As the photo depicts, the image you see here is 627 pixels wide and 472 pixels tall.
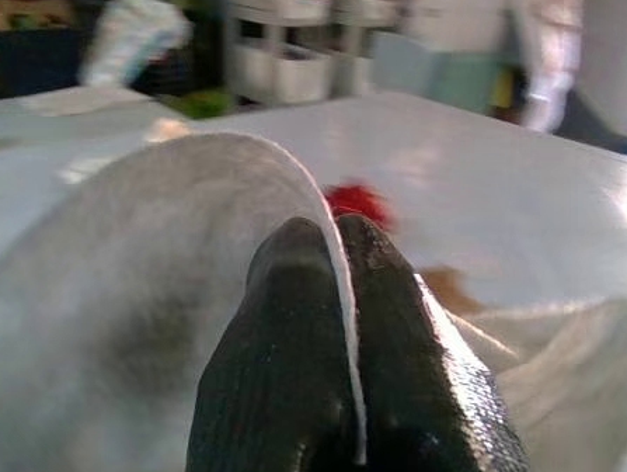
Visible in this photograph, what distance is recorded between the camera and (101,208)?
15.1cm

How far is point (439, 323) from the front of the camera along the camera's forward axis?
2.71 inches

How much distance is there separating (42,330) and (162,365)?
0.038 m

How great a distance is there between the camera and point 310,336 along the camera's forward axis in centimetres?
6.3

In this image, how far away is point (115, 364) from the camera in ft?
0.500

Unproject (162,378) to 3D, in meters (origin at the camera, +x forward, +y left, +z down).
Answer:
(0.148, 0.040, 0.037)

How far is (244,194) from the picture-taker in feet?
0.413

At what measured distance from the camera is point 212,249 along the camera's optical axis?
0.450 ft

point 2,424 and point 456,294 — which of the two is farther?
point 456,294

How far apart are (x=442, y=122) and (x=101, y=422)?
2.507 feet

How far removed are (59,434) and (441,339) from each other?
0.130m

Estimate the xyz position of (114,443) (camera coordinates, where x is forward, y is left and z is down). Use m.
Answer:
(0.151, 0.053, 0.055)

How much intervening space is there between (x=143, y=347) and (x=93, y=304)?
0.062 feet

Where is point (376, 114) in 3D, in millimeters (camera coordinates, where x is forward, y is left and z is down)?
(847, -94, -181)

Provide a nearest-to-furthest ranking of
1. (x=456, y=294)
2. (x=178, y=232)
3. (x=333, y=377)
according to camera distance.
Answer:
(x=333, y=377) < (x=178, y=232) < (x=456, y=294)

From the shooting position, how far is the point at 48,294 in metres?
0.156

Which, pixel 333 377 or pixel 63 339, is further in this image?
pixel 63 339

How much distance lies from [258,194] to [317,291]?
0.058 meters

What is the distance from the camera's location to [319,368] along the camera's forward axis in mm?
60

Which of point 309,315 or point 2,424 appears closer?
point 309,315

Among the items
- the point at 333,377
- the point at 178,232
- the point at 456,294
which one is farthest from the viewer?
the point at 456,294

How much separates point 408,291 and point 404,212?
1.429ft

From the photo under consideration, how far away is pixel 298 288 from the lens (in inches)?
2.69
